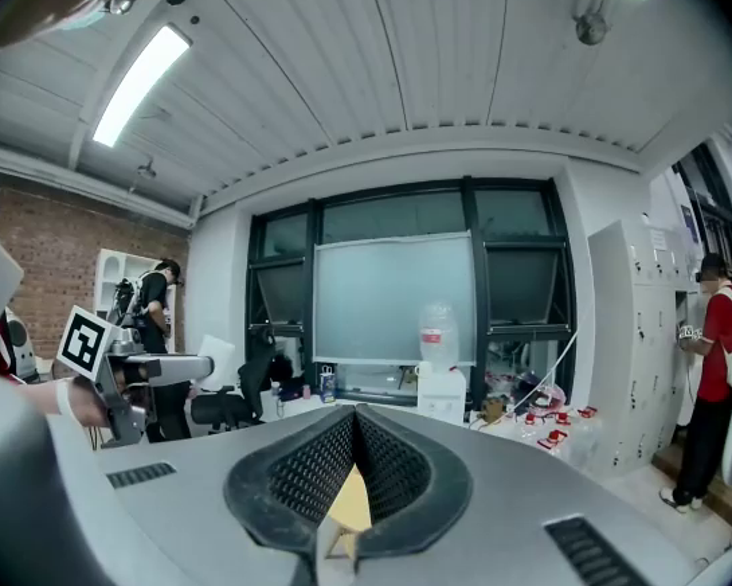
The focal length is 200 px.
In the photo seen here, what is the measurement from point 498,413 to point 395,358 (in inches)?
39.98

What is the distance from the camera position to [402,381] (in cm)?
190.6

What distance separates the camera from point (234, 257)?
220.2 centimetres

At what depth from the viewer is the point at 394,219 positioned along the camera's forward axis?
2091mm

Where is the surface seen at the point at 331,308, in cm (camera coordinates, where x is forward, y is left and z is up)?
(206.3, 35.9, -15.8)

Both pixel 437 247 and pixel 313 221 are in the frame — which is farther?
pixel 313 221

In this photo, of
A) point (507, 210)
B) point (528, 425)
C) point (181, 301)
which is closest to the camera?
point (528, 425)

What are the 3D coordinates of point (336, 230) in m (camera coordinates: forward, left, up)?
(2.258, 0.334, 0.712)

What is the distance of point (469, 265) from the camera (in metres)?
1.768

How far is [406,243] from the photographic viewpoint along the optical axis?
1.933 metres

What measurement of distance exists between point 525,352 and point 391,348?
58.25 inches

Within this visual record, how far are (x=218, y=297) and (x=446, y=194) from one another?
285.8cm

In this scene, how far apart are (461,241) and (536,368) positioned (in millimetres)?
1602

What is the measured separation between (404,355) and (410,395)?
0.430 metres

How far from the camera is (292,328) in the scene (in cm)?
212.6

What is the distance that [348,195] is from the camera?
2154 mm

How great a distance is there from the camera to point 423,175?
1824 millimetres

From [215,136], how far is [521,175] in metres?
2.983

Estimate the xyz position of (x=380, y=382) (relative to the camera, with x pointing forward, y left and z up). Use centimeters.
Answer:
(196.7, -15.4, -91.4)

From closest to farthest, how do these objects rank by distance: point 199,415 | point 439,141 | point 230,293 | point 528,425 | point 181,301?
point 528,425 → point 199,415 → point 439,141 → point 230,293 → point 181,301

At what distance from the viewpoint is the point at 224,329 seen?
2.061m

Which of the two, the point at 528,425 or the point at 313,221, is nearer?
the point at 528,425

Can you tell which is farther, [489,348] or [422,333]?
[489,348]
